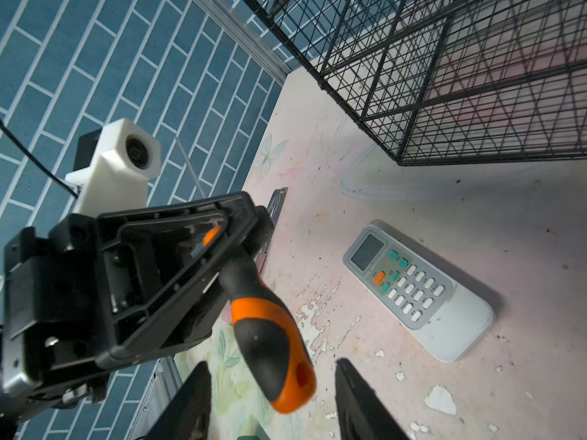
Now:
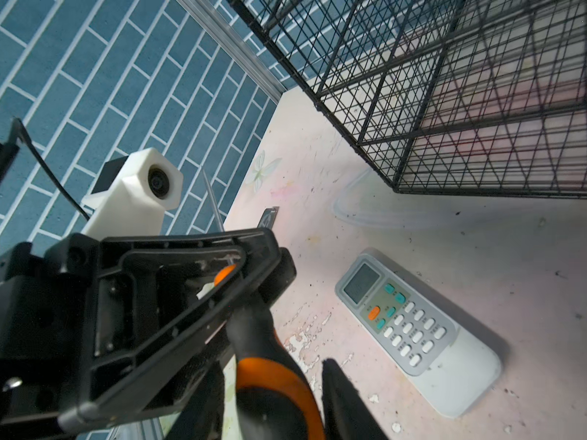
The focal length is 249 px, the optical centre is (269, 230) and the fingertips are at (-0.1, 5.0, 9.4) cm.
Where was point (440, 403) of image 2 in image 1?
[439, 350]
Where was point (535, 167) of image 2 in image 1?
[532, 132]
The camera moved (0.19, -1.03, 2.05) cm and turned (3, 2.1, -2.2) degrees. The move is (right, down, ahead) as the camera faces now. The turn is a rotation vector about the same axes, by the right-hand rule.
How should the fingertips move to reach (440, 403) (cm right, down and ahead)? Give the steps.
Match in image 1: (439, 350)
Lens distortion: small
Without the rotation = (439, 350) rotated by (-3, -2.1, 2.2) degrees = (425, 370)
Shift in y = 370 − 403 = -33 px
Pixels from centre = 370 − 230 = 140 px
Depth = (focal length × move down − pixels from centre × move ahead) / shift = (249 × (-1.03) − 140 × 2.05) / (-33) = (-256.47 − 287) / (-33) = -543.47 / (-33) = 16.5 cm
Right of the camera ≈ 11.4 cm
Down from the camera ≈ 10.7 cm
From the fingertips = (right, down, depth) − fingertips = (11.4, 10.7, 16.5) − (-0.1, 5.0, 9.4) = (11.5, 5.7, 7.1) cm
Would closing now pinch that exact spot? no
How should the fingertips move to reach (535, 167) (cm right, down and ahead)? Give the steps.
Match in image 1: (532, 132)
Lens distortion: small
Without the rotation = (532, 132) rotated by (-3, -2.1, 2.2) degrees = (512, 159)
Shift in x = 512 − 535 = -23 px
Pixels from centre = 512 − 269 = 243 px
Depth = (focal length × move right − pixels from centre × move ahead) / shift = (249 × 0.19 − 243 × 2.05) / (-23) = (47.31 − 498.15) / (-23) = -450.84 / (-23) = 19.6 cm
Right of the camera ≈ 21.0 cm
Down from the camera ≈ -4.7 cm
From the fingertips = (right, down, depth) − fingertips = (21.0, -4.7, 19.6) − (-0.1, 5.0, 9.4) = (21.1, -9.7, 10.2) cm
Would closing now pinch that exact spot? no
